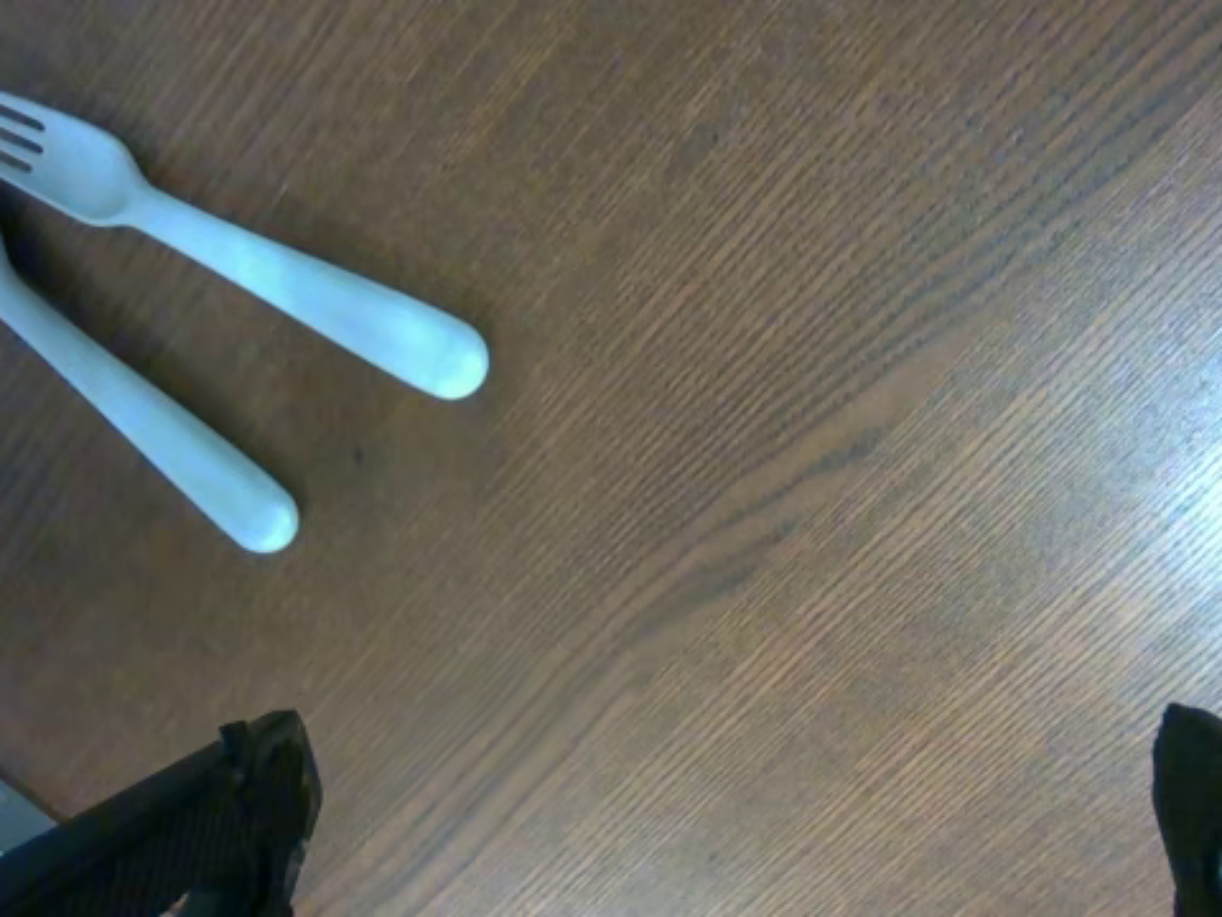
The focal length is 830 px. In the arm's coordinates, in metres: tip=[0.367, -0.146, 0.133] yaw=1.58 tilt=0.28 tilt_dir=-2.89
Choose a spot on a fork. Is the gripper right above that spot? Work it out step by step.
Fork: pixel (72, 166)
Going straight down, the gripper lands at: (749, 502)
Offset right in the picture ~ -0.185 m
Offset up in the picture ~ 0.092 m
Picture right, in the arm's axes = (cos(yaw), sin(yaw)) = (cos(1.58), sin(1.58)) = (-0.009, 1.000)
Picture up, in the arm's axes = (-sin(yaw), cos(yaw)) = (-1.000, -0.009)
Move = offset right * picture right + offset up * picture up = -0.185 * (-0.009, 1.000) + 0.092 * (-1.000, -0.009) = (-0.090, -0.186) m
Target = tip + move = (0.367, -0.146) + (-0.090, -0.186) = (0.277, -0.332) m
Distance to move = sqrt((-0.090)**2 + (-0.186)**2) = 0.207 m
Lined up (within 0.02 m)? 0.207 >= 0.02, so no
